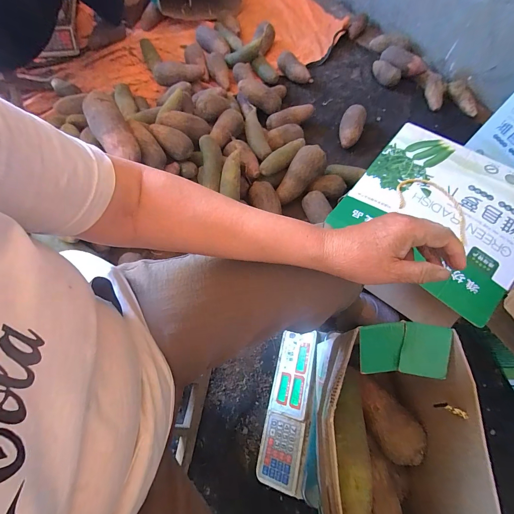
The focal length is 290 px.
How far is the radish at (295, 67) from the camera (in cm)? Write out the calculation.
Endpoints: (280, 53), (310, 83)
Actual size ≈ 16.0 cm
Size in pixels = √((310 − 280)² + (83 − 53)²) = 42 px
Depth = focal length × actual size / size in pixels = 290 × 16.0 / 42 = 110.5 cm
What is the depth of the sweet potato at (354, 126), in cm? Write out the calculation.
Endpoints: (358, 104), (344, 149)
Actual size ≈ 15.7 cm
Size in pixels = √((358 − 344)² + (149 − 104)²) = 47 px
Depth = focal length × actual size / size in pixels = 290 × 15.7 / 47 = 96.9 cm
